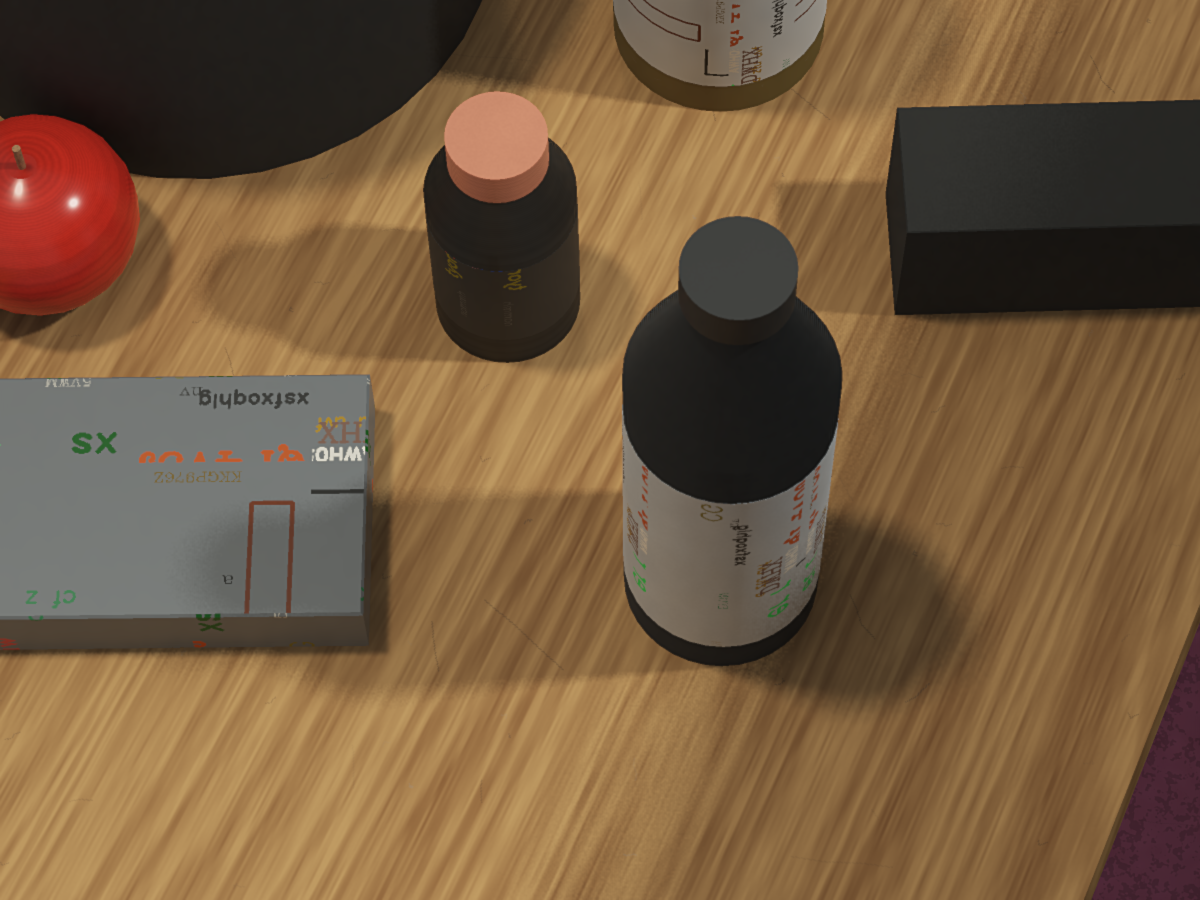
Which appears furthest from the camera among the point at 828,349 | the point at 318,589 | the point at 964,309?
the point at 964,309

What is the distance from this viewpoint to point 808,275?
3.323ft

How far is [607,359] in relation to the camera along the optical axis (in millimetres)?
1000

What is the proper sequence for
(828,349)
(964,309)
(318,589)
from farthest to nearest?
(964,309) > (318,589) > (828,349)

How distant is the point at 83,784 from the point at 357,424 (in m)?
0.134

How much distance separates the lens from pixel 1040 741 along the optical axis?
0.941 meters

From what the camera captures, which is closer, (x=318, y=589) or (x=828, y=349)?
(x=828, y=349)

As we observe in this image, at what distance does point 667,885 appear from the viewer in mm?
922

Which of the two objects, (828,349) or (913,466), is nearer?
(828,349)

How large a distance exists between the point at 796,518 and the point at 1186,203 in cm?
17.7

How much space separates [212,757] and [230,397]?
11.0 cm

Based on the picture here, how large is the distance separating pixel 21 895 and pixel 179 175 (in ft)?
0.801

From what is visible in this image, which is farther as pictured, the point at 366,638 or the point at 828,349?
the point at 366,638

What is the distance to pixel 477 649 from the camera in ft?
3.137

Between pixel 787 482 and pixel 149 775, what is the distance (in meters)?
0.221

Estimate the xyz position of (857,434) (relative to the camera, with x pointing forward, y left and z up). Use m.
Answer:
(0.987, -0.080, 0.005)

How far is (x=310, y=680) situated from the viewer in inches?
37.49

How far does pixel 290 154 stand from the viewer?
40.48 inches

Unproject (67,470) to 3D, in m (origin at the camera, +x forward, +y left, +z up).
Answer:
(0.958, 0.160, -0.006)

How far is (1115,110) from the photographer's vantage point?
978 mm

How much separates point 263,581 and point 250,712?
4.0 cm

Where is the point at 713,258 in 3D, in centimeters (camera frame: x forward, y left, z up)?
(80.0, -2.8, 4.8)

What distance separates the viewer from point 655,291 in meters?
1.011
